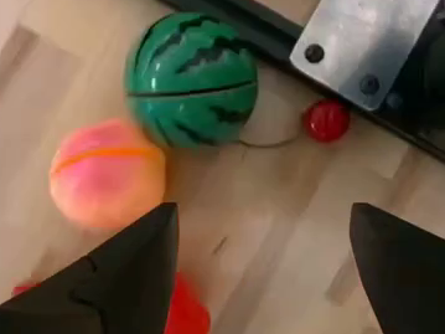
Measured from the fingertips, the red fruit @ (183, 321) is 11 cm away.
